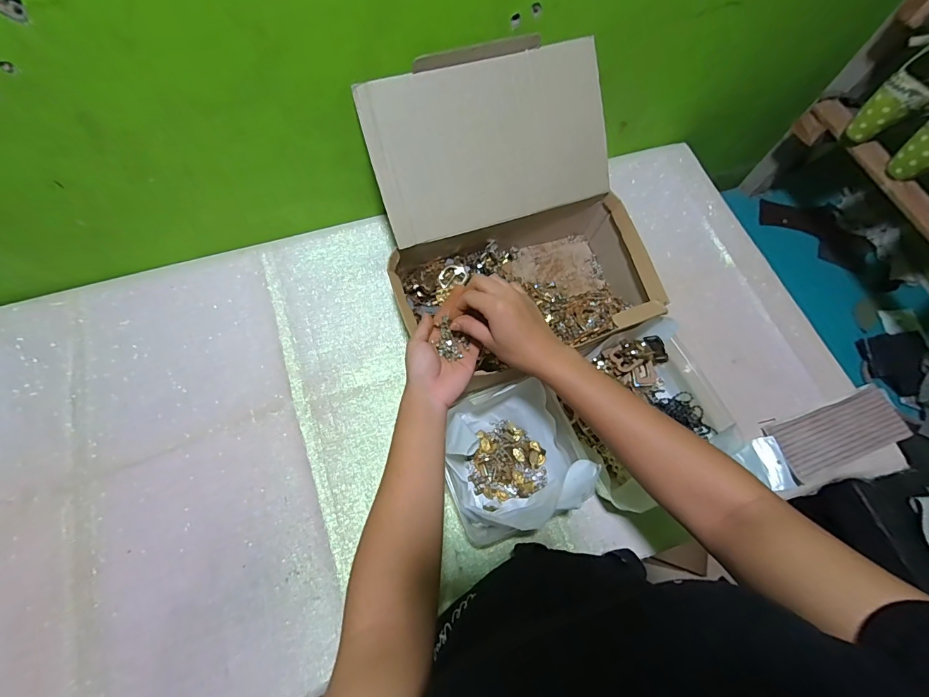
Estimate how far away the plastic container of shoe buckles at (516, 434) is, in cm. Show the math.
Opposite edges: (488, 387), (539, 528)
Physical size ≈ 18.4 cm
Apparent size = √((539 - 488)² + (528 - 387)²) = 150 px
Focal length ≈ 410 px
Distance from the camera = focal length × physical size / apparent size = 410 × 18.4 / 150 = 50.3 cm
